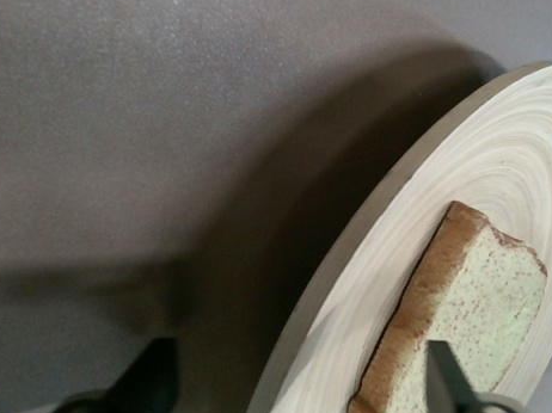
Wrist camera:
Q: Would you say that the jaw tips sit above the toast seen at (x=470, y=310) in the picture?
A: No.
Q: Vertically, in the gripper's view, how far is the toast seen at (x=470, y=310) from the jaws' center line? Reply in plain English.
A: 6 mm up relative to the gripper axis.
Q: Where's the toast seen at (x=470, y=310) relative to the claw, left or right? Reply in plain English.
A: For the toast seen at (x=470, y=310), it's right.
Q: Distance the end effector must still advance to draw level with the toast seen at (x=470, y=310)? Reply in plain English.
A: Around 47 mm to go.
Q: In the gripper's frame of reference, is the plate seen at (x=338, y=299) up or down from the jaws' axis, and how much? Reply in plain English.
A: About 32 mm up.
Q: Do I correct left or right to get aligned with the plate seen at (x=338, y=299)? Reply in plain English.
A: The answer is right.
